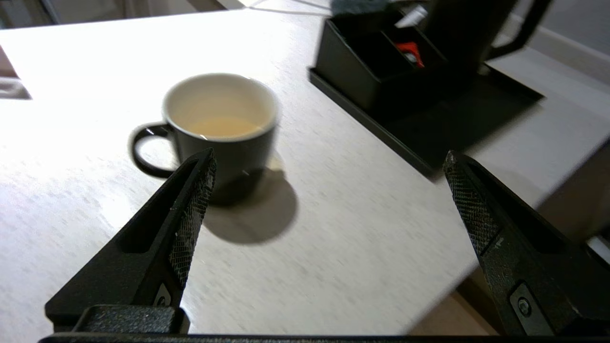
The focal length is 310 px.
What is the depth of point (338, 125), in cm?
41.1
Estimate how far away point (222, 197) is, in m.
0.277
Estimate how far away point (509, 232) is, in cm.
8.5
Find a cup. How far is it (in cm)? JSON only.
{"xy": [221, 106], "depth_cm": 28.2}
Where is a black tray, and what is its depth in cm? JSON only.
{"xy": [437, 127], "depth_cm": 43.2}
